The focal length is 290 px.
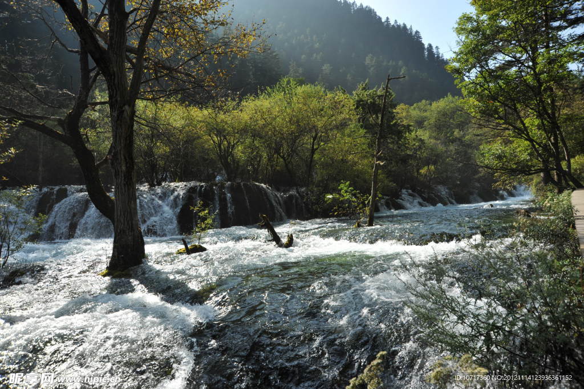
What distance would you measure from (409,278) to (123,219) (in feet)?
22.5

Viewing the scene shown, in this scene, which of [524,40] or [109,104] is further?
[524,40]

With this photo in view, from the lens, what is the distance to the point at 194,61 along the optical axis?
970cm

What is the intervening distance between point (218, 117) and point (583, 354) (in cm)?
2424

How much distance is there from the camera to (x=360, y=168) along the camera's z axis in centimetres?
2458

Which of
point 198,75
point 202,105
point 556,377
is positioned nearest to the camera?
point 556,377

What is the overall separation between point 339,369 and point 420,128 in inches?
2708

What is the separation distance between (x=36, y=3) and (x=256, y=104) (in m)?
18.5

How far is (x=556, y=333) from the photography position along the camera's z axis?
203 cm

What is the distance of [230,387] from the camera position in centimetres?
297

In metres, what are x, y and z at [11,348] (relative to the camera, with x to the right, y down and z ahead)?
(-3.68, 2.02, 3.76)

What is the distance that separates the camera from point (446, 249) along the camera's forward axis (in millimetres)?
7980

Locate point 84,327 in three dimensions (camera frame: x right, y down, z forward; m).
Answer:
(-3.07, 1.96, 4.25)

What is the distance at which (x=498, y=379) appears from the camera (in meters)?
2.15

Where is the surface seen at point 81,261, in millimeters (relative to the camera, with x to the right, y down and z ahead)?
(-6709, 2139, 9164)

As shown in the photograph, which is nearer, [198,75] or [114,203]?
[114,203]

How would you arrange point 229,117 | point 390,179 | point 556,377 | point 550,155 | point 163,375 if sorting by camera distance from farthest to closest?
point 390,179
point 229,117
point 550,155
point 163,375
point 556,377

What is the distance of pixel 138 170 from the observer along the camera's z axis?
86.6 feet

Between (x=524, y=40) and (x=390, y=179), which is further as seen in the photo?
(x=390, y=179)

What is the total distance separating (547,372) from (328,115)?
23901mm

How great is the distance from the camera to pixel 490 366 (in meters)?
2.12

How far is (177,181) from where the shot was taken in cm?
2766

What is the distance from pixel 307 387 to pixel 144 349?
2.16 metres
